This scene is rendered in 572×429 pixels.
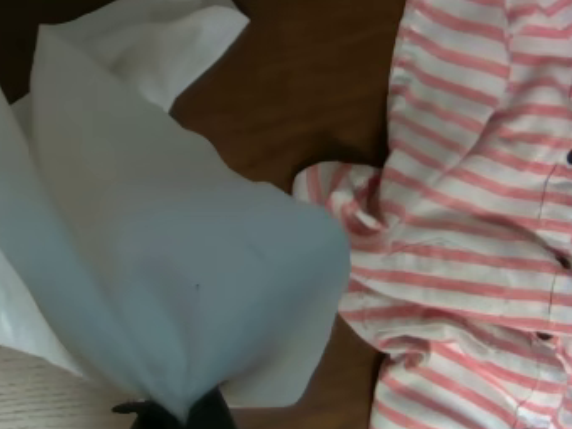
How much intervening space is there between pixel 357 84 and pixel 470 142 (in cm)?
8.6

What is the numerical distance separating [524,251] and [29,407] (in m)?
0.369

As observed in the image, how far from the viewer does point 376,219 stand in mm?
377

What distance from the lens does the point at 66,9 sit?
1.101 ft

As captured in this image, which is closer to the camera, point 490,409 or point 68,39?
point 68,39

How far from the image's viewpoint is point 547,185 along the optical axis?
17.66 inches

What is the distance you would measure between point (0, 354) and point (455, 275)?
32.0 cm

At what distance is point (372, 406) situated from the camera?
1.388ft

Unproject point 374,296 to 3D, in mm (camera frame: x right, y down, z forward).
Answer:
(61, 59, 408)

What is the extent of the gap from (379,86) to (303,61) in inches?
2.34

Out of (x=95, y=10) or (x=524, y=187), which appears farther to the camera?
(x=524, y=187)

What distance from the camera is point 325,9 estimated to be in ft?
1.295

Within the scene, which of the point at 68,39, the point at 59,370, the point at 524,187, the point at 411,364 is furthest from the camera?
the point at 524,187

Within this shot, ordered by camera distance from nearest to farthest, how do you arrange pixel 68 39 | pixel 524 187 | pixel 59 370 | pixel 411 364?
pixel 68 39 → pixel 59 370 → pixel 411 364 → pixel 524 187

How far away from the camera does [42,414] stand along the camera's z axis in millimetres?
347

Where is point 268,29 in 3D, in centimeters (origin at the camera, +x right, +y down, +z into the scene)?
(-1.3, -12.8, 38.2)

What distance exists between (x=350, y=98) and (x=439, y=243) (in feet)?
0.395

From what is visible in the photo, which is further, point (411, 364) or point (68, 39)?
point (411, 364)

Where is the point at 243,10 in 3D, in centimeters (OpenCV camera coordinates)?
(-3.0, -13.9, 37.5)

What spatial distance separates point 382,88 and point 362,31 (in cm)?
4.3

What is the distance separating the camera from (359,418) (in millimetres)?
425

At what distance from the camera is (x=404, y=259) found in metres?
0.399

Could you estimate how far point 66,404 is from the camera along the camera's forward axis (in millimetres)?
352
